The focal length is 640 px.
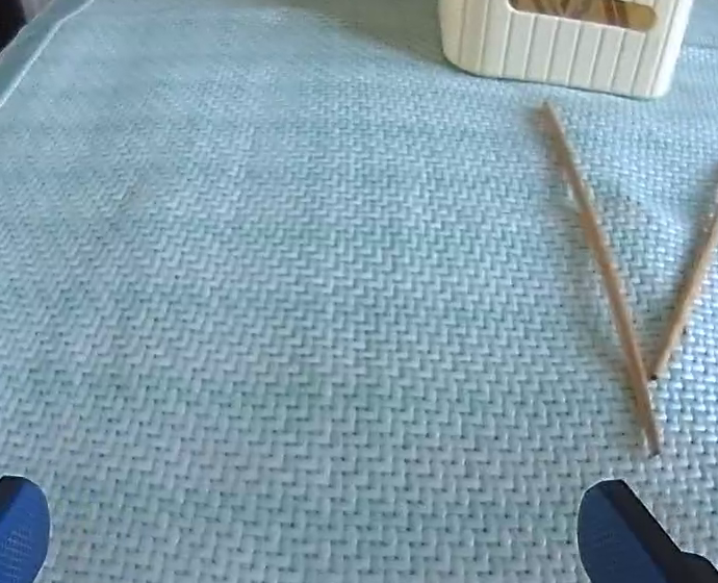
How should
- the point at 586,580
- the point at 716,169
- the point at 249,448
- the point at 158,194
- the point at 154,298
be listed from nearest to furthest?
the point at 586,580 < the point at 249,448 < the point at 154,298 < the point at 158,194 < the point at 716,169

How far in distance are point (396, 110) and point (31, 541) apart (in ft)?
1.034

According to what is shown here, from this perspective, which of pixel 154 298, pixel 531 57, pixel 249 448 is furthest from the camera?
pixel 531 57

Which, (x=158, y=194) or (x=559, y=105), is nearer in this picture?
(x=158, y=194)

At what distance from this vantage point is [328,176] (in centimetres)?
31.6

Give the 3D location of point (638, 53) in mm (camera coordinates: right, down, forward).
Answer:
(184, -154, 372)

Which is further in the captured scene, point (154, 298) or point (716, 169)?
point (716, 169)

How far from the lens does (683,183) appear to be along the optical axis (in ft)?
1.092

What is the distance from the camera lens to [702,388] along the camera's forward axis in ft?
0.753

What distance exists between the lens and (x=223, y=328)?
245 millimetres

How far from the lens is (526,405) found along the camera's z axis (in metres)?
0.223

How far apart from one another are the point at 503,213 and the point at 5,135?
29.1cm

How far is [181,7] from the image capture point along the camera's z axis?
18.55 inches

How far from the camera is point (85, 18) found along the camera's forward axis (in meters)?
0.462

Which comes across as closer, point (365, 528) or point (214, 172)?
point (365, 528)

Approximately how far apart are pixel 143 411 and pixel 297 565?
80 mm

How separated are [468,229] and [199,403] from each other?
0.477 feet

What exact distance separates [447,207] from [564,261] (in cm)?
6.1

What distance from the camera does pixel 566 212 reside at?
0.305 metres

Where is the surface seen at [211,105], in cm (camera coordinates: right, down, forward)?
(-8.6, -11.0, 36.2)

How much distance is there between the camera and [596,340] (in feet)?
0.816

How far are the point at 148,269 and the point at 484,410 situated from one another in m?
0.151

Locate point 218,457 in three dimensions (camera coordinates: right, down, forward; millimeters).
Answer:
(-46, 55, 206)
